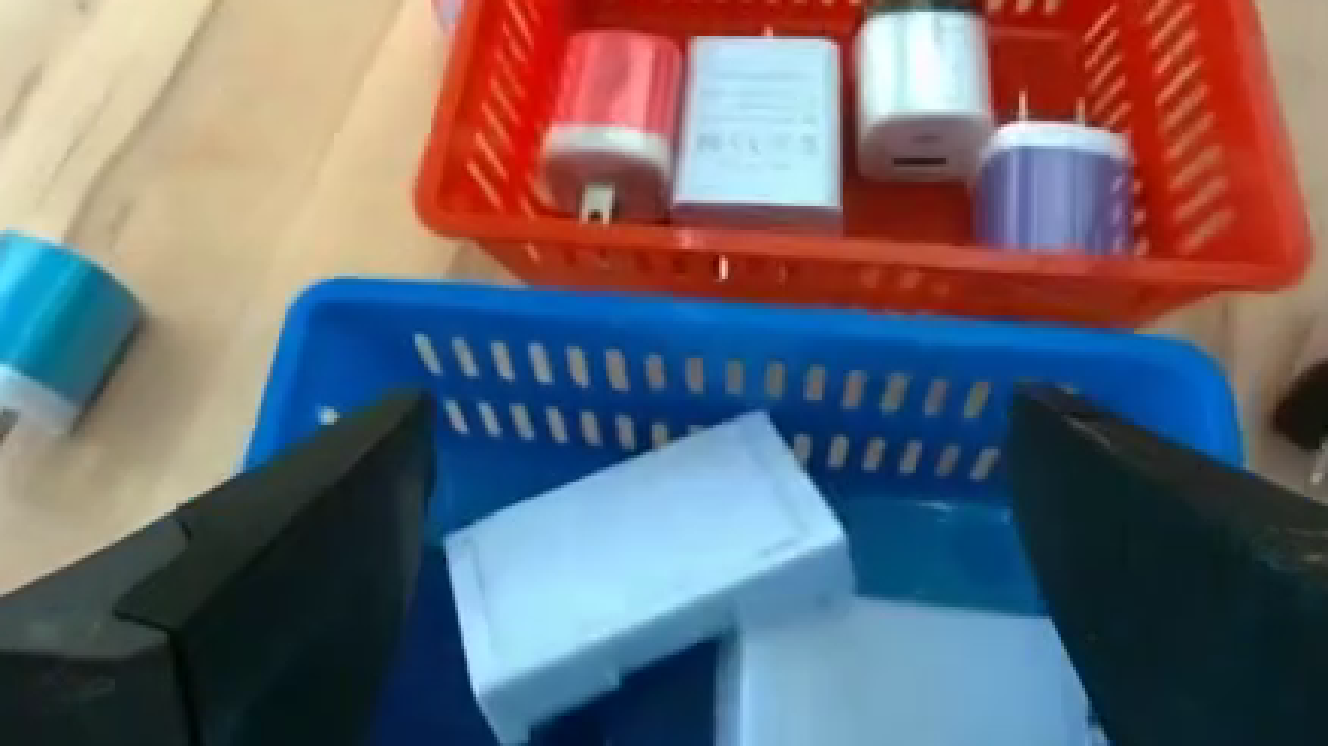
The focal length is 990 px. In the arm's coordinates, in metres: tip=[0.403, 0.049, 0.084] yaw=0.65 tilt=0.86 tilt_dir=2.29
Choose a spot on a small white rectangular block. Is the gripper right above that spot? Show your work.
Small white rectangular block: at (680, 547)
Going straight down, the gripper lands at: (722, 532)
Error right in the image ~ -0.006 m
Error up in the image ~ -0.002 m
Image right, in the arm's axes = (cos(yaw), sin(yaw)) = (cos(0.65), sin(0.65)) = (0.796, 0.605)
Image up, in the arm's axes = (-sin(yaw), cos(yaw)) = (-0.605, 0.796)
Move = error right * image right + error up * image up = -0.006 * (0.796, 0.605) + (-0.002) * (-0.605, 0.796) = (-0.004, -0.005) m
Target = tip + move = (0.403, 0.049) + (-0.004, -0.005) = (0.399, 0.044) m
Distance to move = sqrt((-0.004)**2 + (-0.005)**2) = 0.006 m
Lined up (within 0.02 m)? 0.006 < 0.02, so yes
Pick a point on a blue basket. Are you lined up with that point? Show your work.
Blue basket: at (574, 377)
Going straight down, the gripper lands at: (722, 532)
Error right in the image ~ -0.026 m
Error up in the image ~ 0.031 m
Image right, in the arm's axes = (cos(yaw), sin(yaw)) = (cos(0.65), sin(0.65)) = (0.796, 0.605)
Image up, in the arm's axes = (-sin(yaw), cos(yaw)) = (-0.605, 0.796)
Move = error right * image right + error up * image up = -0.026 * (0.796, 0.605) + 0.031 * (-0.605, 0.796) = (-0.039, 0.009) m
Target = tip + move = (0.403, 0.049) + (-0.039, 0.009) = (0.364, 0.058) m
Distance to move = sqrt((-0.039)**2 + 0.009**2) = 0.040 m
Lined up (within 0.02 m)? 0.040 >= 0.02, so no
